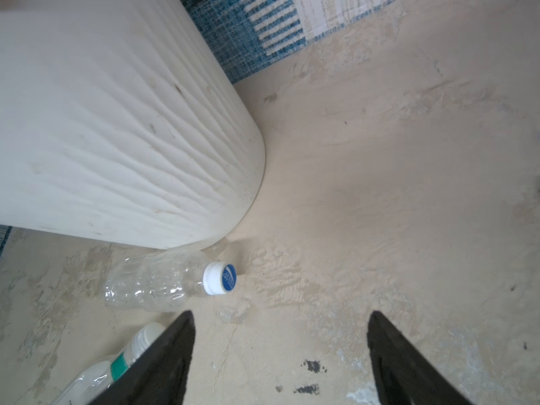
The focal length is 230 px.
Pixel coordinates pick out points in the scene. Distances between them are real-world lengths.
- Please compute the straight-line distance between pixel <331, 153> and pixel <226, 365>.
- Close to 247 millimeters.
- Depth-wise, pixel <130, 326> or pixel <226, 365>: which comes first?
- Pretty sure it's pixel <226, 365>.
- So how far away from us is pixel <425, 131> in this picture?
- It's about 230 millimeters away.
- For this image, determine the depth of pixel <530, 40>.
- 213 millimeters, roughly.
